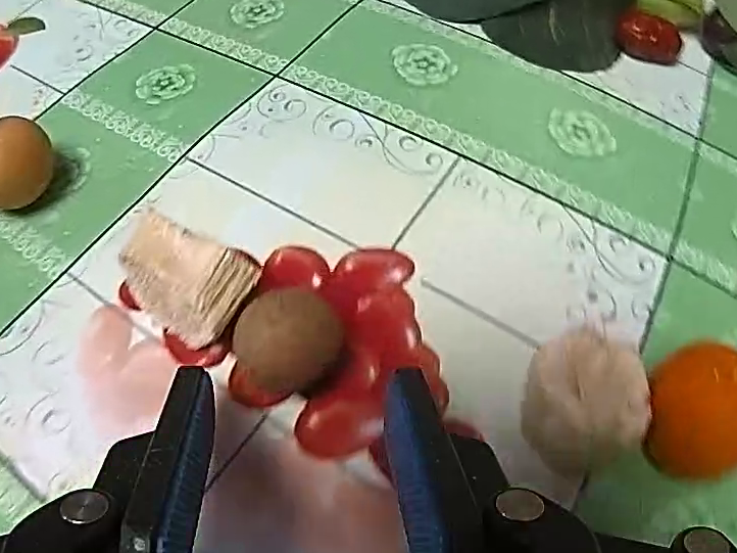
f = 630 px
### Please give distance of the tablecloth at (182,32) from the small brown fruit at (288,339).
14.7 centimetres.

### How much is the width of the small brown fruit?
2.2 centimetres.

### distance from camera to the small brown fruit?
12.5 centimetres.

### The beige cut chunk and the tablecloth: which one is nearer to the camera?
The beige cut chunk.

